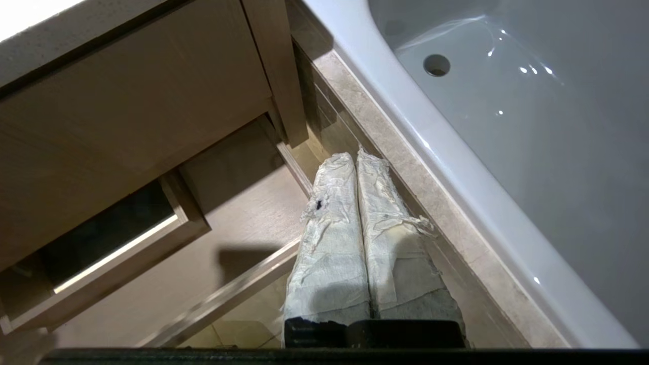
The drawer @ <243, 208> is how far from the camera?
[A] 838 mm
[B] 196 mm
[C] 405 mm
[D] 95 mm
A
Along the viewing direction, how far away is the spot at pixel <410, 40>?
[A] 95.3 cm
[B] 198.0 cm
A
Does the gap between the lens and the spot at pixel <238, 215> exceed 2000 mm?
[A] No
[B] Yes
A
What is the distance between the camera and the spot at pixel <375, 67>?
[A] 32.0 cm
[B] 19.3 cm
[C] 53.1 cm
C
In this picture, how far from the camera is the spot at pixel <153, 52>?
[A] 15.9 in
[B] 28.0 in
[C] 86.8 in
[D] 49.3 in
A
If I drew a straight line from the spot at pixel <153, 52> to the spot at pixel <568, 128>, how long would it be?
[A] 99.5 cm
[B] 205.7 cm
A
